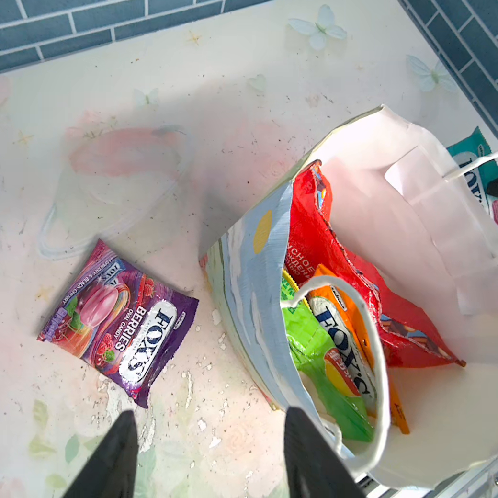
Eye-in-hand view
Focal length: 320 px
The red pack @ 414,345 would linger in the frame longest under a pan in which direction, right or left?
right
In the camera image, with column numbers increasing rightward, does the purple pack @ 121,321 have a smaller or larger column number than the gripper?
smaller
Which vertical rule-of-thirds line is the red pack @ 414,345 nearer to: right or left?
right
Does `assert z(the purple pack @ 121,321) <= z(the red pack @ 414,345)` pass, with z the distance along the camera's optical axis?
no
